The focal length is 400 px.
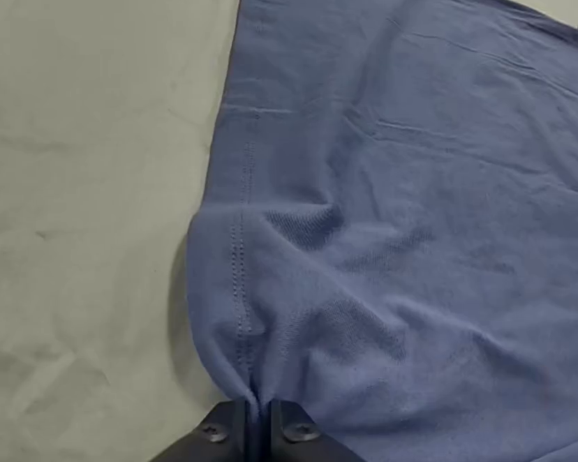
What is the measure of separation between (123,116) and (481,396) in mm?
222

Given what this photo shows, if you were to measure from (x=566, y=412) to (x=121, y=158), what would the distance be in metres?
0.255

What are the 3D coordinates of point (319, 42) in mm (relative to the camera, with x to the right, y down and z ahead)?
(23, -132, 257)

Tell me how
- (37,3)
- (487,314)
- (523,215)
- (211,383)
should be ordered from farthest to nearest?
(37,3), (523,215), (487,314), (211,383)

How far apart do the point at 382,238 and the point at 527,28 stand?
0.380m

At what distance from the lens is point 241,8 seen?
0.270 meters

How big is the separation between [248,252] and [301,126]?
8.1 centimetres

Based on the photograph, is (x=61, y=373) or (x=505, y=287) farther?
(x=505, y=287)

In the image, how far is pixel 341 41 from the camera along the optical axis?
0.860 feet

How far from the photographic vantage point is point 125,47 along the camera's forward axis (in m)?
0.225

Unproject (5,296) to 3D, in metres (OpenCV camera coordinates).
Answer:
(-0.112, 0.026, 0.129)

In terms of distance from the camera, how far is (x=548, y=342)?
17.3cm

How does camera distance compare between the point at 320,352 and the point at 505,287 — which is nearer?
the point at 320,352

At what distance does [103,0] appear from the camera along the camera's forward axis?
0.859ft

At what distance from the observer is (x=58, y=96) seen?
0.192m

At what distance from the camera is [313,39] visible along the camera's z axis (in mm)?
258

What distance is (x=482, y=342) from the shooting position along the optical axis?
16.3cm

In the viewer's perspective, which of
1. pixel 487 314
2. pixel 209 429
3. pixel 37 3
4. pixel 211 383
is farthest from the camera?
pixel 37 3

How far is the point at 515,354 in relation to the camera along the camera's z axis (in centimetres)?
16.4

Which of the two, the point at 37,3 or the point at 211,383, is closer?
the point at 211,383

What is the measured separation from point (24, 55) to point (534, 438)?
1.214ft

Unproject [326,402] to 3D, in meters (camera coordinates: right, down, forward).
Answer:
(0.015, 0.064, 0.140)
